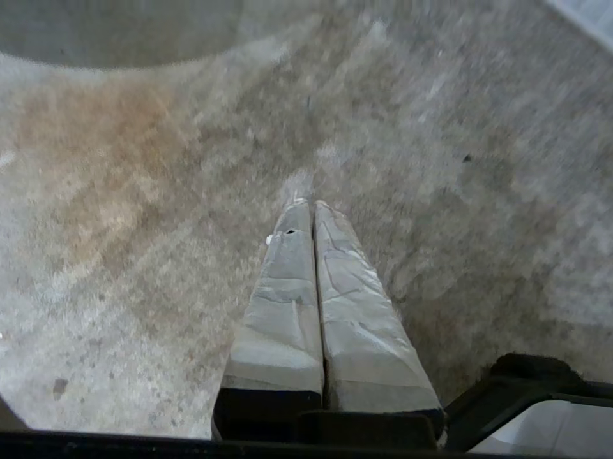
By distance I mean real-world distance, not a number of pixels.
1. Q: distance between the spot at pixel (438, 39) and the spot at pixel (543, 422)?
52.7 cm
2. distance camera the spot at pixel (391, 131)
61.8 cm
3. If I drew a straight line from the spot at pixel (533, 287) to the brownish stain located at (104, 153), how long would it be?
64.7 cm
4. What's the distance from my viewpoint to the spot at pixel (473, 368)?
59.9 cm
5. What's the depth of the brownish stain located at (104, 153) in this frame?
58.0 cm
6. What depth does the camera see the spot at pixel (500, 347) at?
60.5 cm
